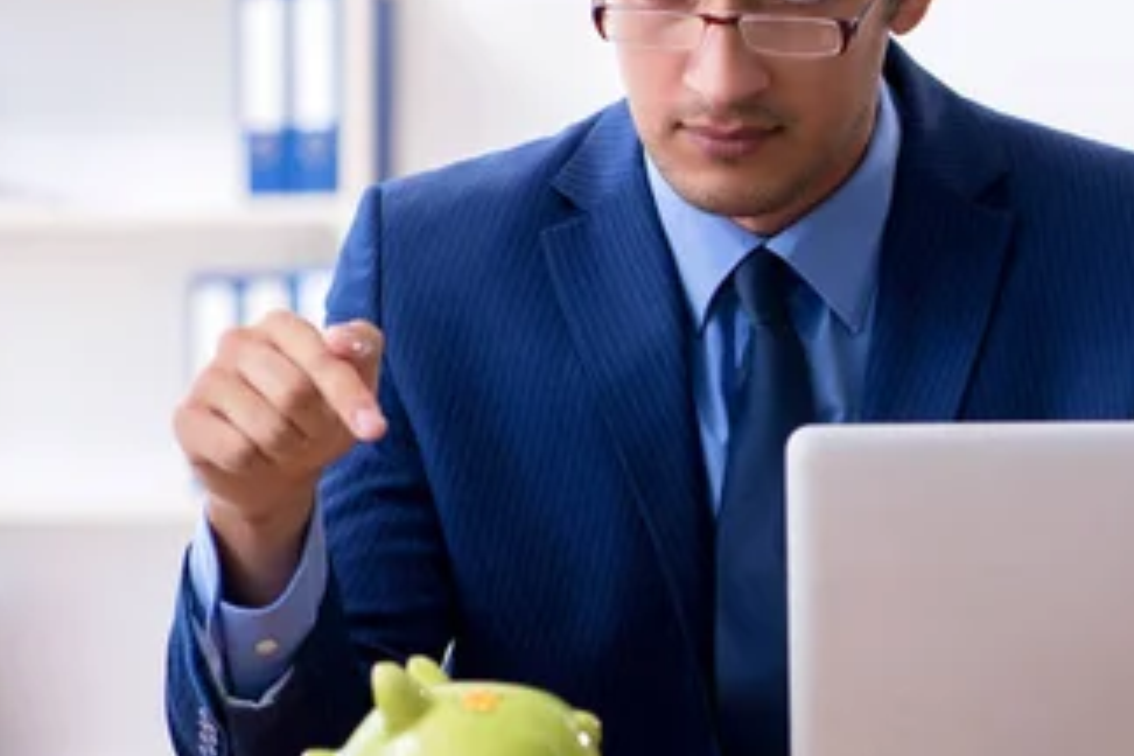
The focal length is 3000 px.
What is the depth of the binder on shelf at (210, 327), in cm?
401.6
